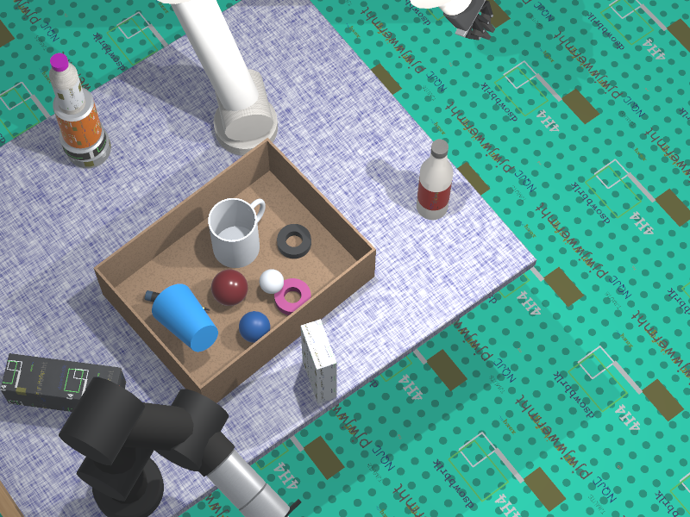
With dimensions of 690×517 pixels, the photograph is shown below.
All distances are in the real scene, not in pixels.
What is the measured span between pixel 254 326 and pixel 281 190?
306 mm

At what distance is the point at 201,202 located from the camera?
276.4cm

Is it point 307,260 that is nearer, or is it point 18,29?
point 307,260

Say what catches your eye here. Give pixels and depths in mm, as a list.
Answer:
- box (318,361): 2529 mm
- ball (254,326): 2680 mm

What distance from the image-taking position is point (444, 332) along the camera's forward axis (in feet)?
11.521

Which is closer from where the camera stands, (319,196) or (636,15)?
(319,196)

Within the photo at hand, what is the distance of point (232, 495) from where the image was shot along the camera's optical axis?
7.888 feet

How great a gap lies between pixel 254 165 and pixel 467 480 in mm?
976

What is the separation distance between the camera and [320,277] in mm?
2780

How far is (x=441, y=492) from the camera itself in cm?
335.2

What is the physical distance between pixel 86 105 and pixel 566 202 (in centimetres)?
137.3

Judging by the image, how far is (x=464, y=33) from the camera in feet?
8.989

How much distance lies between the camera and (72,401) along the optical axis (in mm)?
2619

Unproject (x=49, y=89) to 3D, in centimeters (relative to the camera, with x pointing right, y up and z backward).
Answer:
(-73.9, 42.4, -377.7)

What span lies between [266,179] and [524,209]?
0.975 meters

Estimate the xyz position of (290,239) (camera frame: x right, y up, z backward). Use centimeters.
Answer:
(-10.2, 3.6, -281.3)

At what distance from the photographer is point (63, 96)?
8.729 ft

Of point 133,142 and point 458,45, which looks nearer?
point 133,142
